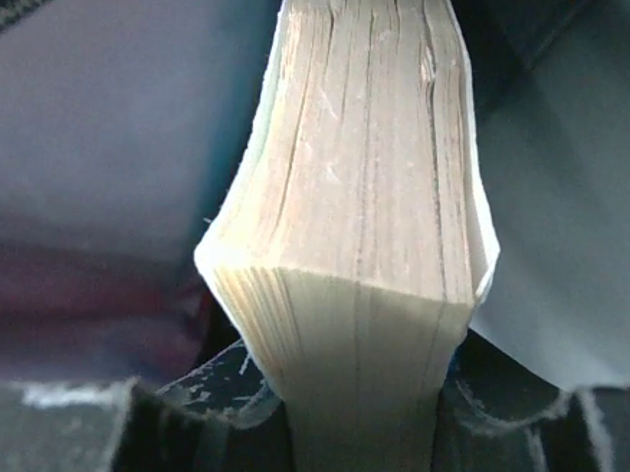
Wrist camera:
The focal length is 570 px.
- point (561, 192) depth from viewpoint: 21.1cm.
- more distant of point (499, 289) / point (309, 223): Point (499, 289).
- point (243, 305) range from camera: 7.6cm.
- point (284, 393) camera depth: 8.1cm.
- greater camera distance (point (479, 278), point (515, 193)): Point (515, 193).
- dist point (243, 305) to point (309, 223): 1.4cm.
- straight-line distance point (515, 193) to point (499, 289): 4.6cm.
